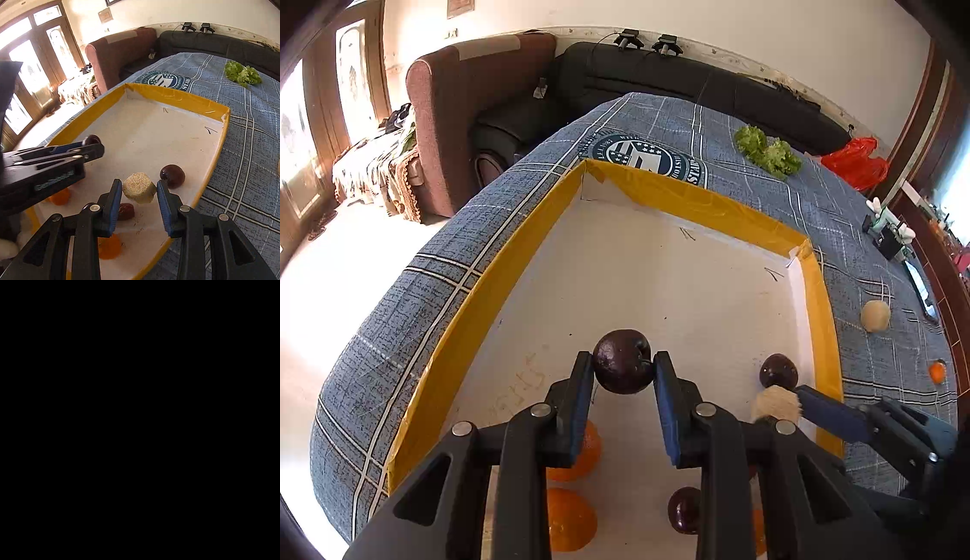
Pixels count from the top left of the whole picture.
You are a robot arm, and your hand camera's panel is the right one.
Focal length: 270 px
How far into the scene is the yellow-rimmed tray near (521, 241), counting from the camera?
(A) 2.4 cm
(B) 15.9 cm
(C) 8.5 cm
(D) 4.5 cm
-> (B) 15.9 cm
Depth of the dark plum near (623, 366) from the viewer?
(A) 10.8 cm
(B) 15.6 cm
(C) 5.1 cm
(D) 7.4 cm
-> (A) 10.8 cm
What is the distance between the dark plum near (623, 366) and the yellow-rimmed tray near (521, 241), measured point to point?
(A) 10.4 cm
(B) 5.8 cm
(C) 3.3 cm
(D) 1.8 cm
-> (A) 10.4 cm
